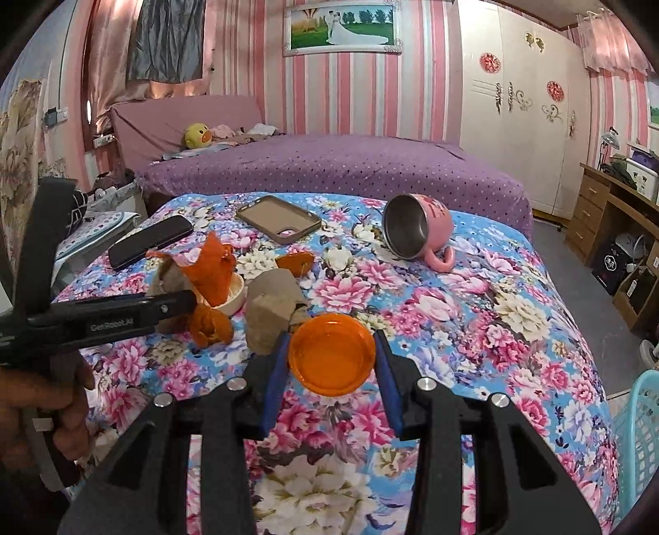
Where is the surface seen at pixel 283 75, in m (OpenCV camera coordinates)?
(-0.545, -2.280, 2.296)

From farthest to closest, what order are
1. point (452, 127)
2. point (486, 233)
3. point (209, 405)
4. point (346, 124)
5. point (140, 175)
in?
point (346, 124) > point (452, 127) > point (140, 175) > point (486, 233) > point (209, 405)

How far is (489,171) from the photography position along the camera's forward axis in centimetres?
94.8

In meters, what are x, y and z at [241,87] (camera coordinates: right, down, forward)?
(-1.043, -2.141, 2.274)

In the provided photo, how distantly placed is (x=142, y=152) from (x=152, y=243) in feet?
5.04

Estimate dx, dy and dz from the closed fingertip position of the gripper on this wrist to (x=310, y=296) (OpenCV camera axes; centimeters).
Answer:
(-2.0, -1.1, 11.6)

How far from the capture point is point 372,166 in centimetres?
91.4

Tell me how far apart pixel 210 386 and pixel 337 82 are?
302.7 centimetres

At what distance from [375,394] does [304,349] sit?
0.07 metres

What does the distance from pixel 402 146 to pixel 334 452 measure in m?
1.66

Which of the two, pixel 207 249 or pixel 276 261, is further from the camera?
pixel 276 261

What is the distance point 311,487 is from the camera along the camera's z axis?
0.10 meters

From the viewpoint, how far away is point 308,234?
0.35 m

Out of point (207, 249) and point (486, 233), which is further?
point (486, 233)

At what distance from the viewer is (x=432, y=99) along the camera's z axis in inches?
83.78

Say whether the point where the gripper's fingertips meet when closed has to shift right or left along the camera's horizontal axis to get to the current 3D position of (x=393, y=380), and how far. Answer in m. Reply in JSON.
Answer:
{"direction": "right", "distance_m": 0.021}

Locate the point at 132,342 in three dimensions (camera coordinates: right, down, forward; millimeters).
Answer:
(-190, 70, 183)

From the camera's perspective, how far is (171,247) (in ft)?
1.08

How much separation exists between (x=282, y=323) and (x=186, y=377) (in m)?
0.09

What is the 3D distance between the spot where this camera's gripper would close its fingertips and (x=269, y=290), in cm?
10.3

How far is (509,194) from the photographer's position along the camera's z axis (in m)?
0.78

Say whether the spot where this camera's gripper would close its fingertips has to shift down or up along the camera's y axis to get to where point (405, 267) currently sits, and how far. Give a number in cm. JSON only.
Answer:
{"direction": "up", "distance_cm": 4.0}

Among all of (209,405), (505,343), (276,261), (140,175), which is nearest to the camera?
(209,405)

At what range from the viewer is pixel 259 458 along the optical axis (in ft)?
0.38

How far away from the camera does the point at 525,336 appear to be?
0.18 metres

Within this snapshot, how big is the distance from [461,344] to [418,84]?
2.91 meters

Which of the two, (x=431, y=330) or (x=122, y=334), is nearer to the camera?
(x=122, y=334)
